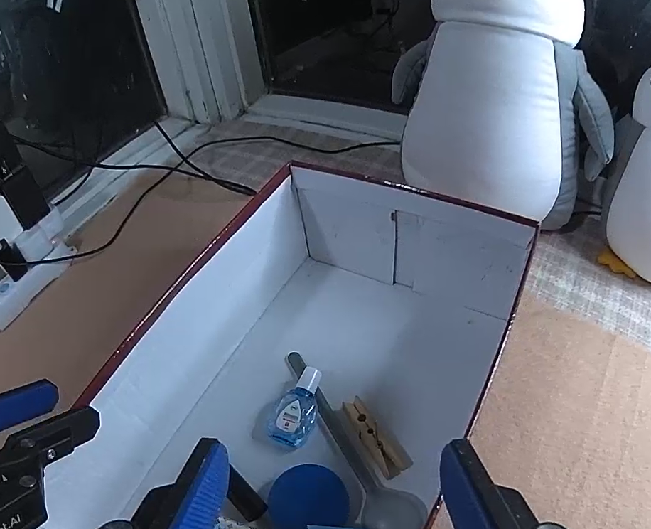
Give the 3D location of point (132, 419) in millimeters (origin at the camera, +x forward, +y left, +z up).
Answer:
(247, 124, -94)

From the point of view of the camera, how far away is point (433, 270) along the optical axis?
0.337 meters

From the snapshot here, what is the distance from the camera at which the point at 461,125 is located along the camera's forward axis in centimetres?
35.3

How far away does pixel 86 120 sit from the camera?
52.7 cm

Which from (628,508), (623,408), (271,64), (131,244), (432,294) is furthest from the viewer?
(271,64)

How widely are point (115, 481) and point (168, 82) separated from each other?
0.561 meters

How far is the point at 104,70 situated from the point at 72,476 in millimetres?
536

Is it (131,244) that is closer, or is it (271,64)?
(131,244)

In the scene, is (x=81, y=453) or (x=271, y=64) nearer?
(x=81, y=453)

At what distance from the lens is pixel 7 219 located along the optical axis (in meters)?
0.400

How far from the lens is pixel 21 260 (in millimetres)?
405

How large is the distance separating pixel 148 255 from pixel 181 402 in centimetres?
20.3

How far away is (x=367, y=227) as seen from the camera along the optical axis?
1.126 ft

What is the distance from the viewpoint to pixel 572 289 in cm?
35.0

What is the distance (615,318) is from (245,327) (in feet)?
1.044

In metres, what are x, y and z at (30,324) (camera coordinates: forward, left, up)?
(0.393, 0.318, -0.052)

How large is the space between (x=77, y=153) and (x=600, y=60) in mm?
649

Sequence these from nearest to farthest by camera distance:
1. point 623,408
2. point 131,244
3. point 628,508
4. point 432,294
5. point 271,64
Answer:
point 628,508 < point 623,408 < point 432,294 < point 131,244 < point 271,64

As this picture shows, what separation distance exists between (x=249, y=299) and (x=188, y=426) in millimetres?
109

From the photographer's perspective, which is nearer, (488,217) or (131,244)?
(488,217)

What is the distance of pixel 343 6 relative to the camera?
0.492 m

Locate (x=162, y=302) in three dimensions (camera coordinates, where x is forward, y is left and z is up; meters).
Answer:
(0.249, 0.097, -0.021)

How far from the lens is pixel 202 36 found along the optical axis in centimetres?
55.9
